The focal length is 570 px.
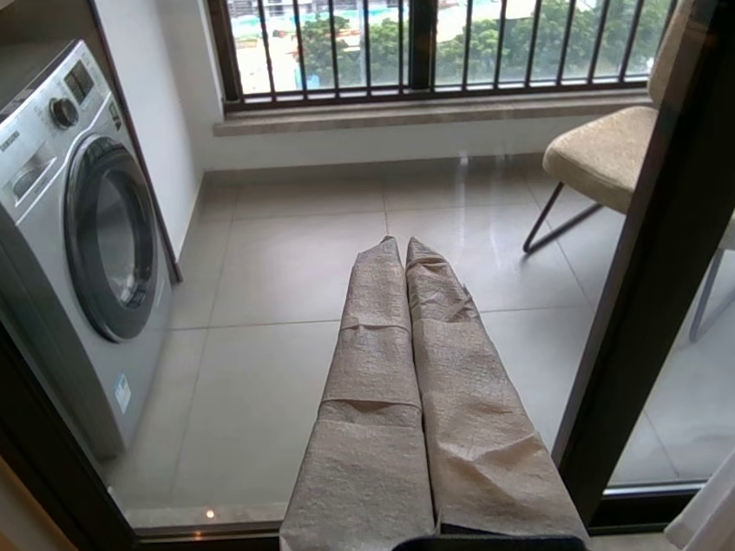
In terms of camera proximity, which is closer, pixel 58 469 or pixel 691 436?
pixel 58 469

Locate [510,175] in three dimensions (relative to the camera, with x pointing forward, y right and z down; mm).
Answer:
(2143, 532, -367)

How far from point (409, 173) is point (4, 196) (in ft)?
4.88

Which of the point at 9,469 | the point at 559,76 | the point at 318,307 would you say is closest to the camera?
the point at 9,469

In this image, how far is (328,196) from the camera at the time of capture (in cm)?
210.2

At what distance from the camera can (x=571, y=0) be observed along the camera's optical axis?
1.97 metres

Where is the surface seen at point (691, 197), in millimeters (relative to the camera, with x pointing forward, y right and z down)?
(675, 379, -91)

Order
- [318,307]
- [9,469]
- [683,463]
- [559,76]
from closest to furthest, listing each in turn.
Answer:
[9,469]
[683,463]
[318,307]
[559,76]

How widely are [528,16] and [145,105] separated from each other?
131.1cm

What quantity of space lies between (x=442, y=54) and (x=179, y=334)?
134.5 cm

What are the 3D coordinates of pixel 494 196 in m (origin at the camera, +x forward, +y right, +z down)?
(2.061, 0.453, -0.278)

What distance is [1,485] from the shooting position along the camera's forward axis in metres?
0.88

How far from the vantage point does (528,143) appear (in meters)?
2.15

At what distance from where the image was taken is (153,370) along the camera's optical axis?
1.49 meters

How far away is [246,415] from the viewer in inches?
56.82

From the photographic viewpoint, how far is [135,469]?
134.0 centimetres

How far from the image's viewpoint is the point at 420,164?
220.0 cm

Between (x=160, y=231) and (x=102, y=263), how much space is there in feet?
1.49

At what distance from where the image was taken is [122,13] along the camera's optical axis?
1500 millimetres

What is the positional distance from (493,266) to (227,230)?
0.92m

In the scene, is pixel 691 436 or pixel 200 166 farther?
pixel 200 166

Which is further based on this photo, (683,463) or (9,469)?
(683,463)

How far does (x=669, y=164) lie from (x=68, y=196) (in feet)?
3.31
